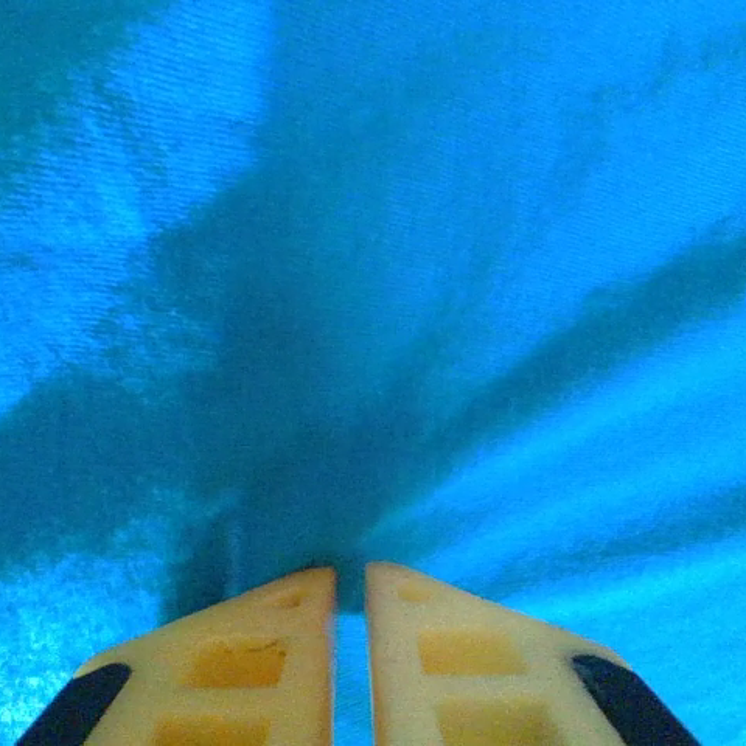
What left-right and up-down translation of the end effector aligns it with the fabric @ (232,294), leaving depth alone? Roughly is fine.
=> That's 0.02m left and 0.05m up.
